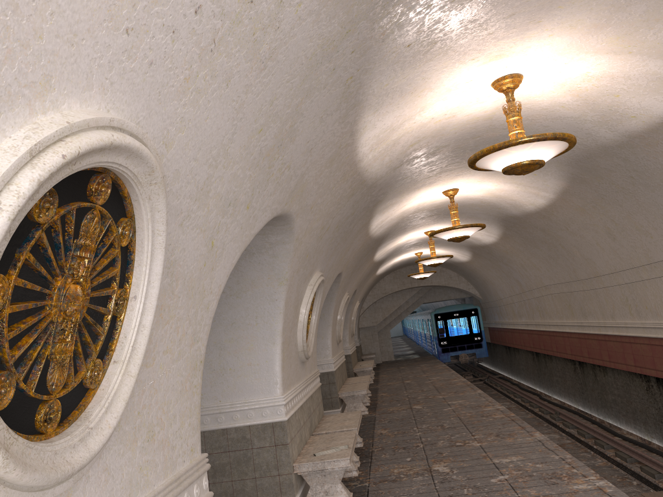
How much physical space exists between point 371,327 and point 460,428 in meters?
16.9

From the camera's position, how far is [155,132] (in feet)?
7.20

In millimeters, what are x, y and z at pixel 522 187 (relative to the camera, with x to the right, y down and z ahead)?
(3305, -1046, 9920)

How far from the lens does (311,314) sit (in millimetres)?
8137

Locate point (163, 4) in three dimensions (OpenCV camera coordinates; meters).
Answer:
(-0.55, -0.80, 1.88)

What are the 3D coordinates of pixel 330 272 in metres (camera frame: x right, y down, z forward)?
(-0.02, 0.38, 9.18)

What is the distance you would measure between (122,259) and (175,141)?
543 millimetres

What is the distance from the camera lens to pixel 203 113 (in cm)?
251

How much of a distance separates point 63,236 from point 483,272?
19.1 meters

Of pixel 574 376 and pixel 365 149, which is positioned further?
pixel 574 376

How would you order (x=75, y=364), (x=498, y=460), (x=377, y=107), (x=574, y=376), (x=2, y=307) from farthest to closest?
(x=574, y=376) > (x=498, y=460) > (x=377, y=107) > (x=75, y=364) > (x=2, y=307)

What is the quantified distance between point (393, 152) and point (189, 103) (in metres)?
4.44

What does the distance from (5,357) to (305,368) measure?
6560mm

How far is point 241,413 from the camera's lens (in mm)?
6104

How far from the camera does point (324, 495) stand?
605 cm

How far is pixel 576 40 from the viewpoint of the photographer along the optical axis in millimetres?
4901

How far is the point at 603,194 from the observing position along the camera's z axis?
856 centimetres

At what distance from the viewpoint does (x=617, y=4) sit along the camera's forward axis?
4.34m

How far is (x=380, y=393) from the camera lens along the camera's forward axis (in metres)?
15.1

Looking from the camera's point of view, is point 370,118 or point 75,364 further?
point 370,118

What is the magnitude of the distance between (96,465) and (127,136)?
4.13 ft

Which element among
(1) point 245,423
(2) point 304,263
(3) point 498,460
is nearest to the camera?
(1) point 245,423

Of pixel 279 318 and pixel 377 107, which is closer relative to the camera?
pixel 377 107
